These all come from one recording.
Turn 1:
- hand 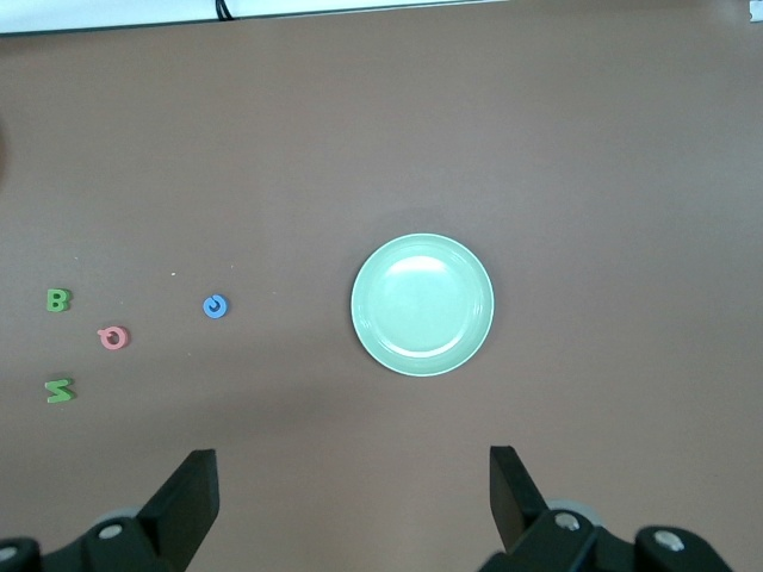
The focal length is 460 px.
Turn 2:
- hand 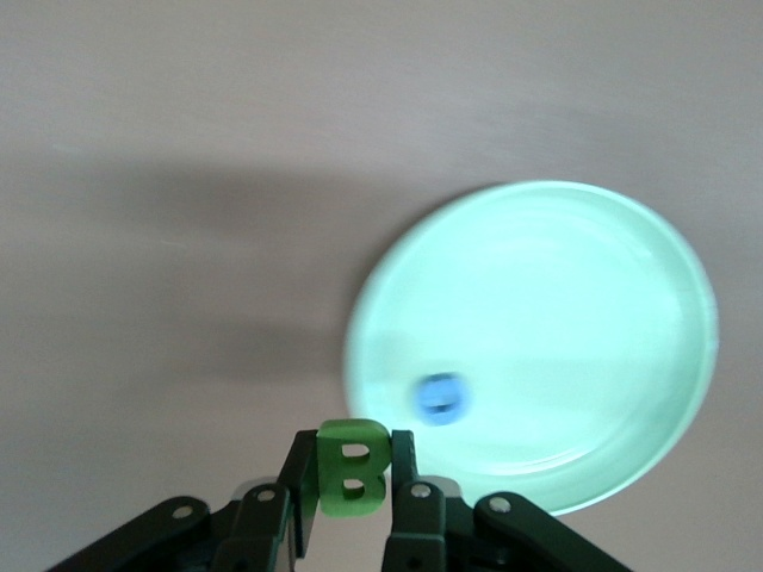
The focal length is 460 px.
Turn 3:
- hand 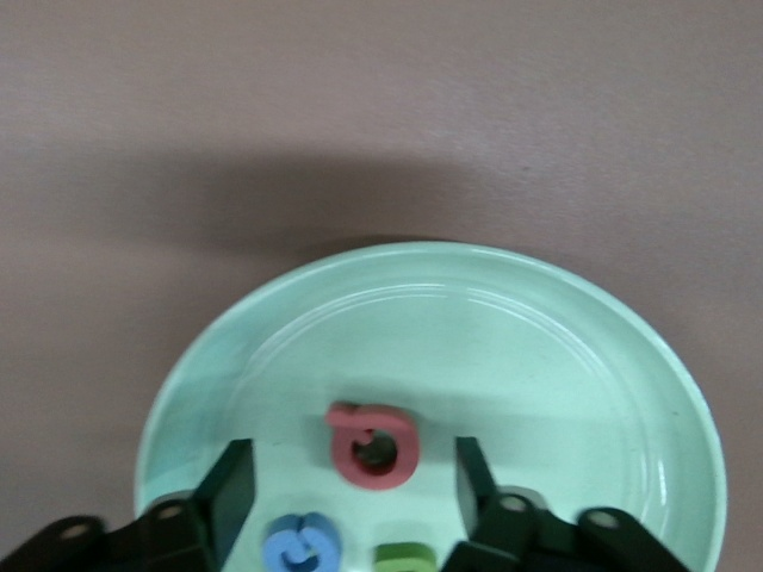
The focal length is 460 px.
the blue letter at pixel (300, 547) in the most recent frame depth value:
7.0 inches
